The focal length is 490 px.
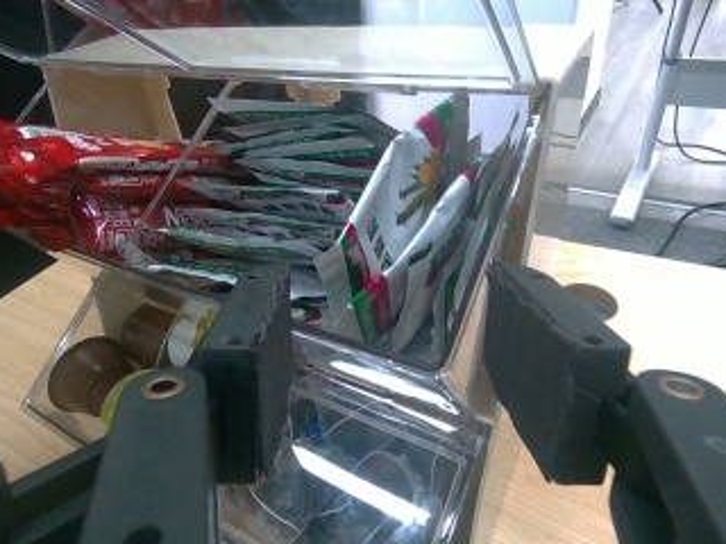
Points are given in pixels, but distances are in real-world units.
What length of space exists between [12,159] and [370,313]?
14.5cm

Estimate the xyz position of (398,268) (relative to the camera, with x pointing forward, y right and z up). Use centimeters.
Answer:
(15.0, 1.1, 0.1)

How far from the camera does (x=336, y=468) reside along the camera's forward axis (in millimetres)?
246

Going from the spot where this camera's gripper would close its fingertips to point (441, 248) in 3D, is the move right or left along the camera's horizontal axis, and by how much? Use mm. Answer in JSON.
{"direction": "right", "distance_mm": 19}

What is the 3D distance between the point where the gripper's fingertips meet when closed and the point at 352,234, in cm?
3.5

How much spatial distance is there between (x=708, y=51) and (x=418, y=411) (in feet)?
8.346

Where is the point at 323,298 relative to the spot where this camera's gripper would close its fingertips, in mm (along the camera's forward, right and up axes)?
(44, -18, -2)

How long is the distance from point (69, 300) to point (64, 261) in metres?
0.085

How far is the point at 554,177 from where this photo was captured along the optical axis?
0.575 ft

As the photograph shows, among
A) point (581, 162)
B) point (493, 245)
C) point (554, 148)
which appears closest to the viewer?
point (493, 245)

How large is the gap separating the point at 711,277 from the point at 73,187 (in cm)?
48.2

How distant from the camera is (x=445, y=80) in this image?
0.515 feet

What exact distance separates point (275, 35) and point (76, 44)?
12.9 centimetres

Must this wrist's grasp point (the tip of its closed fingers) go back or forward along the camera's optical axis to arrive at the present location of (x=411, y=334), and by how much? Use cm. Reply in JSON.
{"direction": "forward", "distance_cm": 5.3}

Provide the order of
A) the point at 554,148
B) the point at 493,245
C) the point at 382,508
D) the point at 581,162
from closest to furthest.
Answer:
1. the point at 493,245
2. the point at 554,148
3. the point at 382,508
4. the point at 581,162

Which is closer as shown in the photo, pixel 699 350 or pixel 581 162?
pixel 699 350

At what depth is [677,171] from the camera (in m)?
1.759

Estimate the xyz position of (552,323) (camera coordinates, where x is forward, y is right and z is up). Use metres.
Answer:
(0.079, 0.030, -0.008)

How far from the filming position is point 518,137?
157 mm

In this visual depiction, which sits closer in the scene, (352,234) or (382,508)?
(352,234)

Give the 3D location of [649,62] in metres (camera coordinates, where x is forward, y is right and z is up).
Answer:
(2.615, 1.506, 1.103)

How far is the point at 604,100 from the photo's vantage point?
228.2 cm

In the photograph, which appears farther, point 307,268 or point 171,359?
point 171,359

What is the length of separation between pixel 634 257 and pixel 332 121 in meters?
0.387

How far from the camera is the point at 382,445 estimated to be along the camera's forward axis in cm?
24.8

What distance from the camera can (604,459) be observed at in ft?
0.247

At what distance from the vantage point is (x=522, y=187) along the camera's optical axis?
0.154 m
